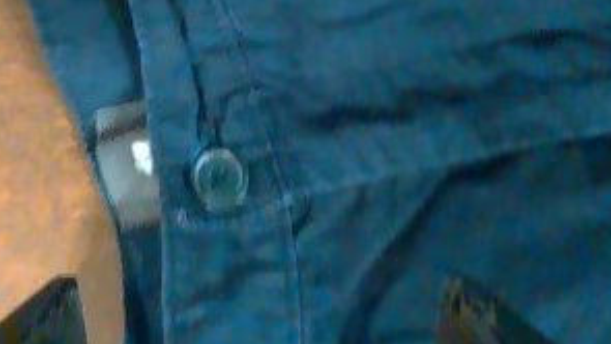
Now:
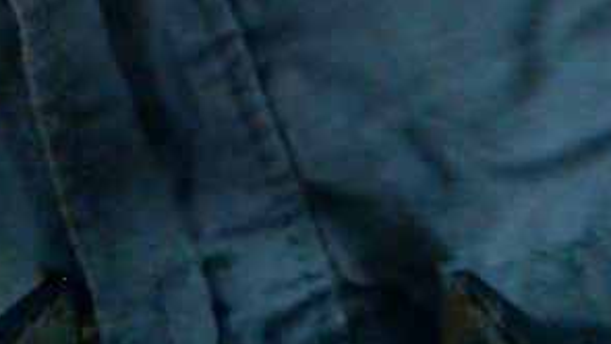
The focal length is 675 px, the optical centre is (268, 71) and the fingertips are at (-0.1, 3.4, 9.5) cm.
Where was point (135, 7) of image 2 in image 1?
out of view
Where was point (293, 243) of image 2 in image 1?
[231, 61]
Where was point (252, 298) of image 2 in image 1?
[213, 86]
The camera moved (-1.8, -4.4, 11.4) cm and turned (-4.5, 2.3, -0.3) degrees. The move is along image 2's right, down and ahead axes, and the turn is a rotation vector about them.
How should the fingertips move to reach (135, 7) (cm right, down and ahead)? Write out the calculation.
Same point in image 1: out of view, so can't triangulate
Depth ≈ 8.7 cm
Right of the camera = (x − centre x) × depth ÷ focal length = (135 − 268) × 8.7 ÷ 675 = -1.7 cm
Down from the camera = (y − centre y) × depth ÷ focal length = (7 − 71) × 8.7 ÷ 675 = -0.8 cm
Offset = (right, down, depth) − fingertips = (-1.7, -0.8, 8.7) − (-0.1, 3.4, 9.5) = (-1.6, -4.2, -0.8) cm
Between the fingers? no
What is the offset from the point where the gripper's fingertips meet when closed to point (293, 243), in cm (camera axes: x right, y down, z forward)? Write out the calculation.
Same point in image 1: (231, 61)
Lens distortion: small
Without the rotation = (231, 61) rotated by (4.5, -2.3, 0.3) degrees = (204, 7)
Shift in y = 7 − 243 = -236 px
Pixels from centre = 7 − 71 = -64 px
Depth = (focal length × move down − pixels from centre × move ahead) ÷ shift = (675 × (-4.4) − (-64) × 11.4) ÷ (-236) = (-2970 − (-729.6)) ÷ (-236) = -2240.4 ÷ (-236) = 9.5 cm
Right of the camera = (x − centre x) × depth ÷ focal length = (293 − 268) × 9.5 ÷ 675 = 0.4 cm
Down from the camera = (y − centre y) × depth ÷ focal length = (243 − 71) × 9.5 ÷ 675 = 2.4 cm
Offset = (right, down, depth) − fingertips = (0.4, 2.4, 9.5) − (-0.1, 3.4, 9.5) = (0.5, -1.0, 0.0) cm
Between the fingers? yes
